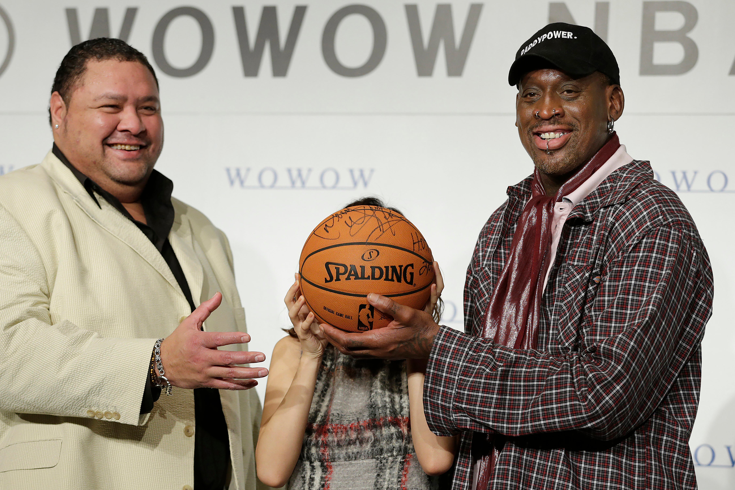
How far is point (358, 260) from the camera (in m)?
3.856
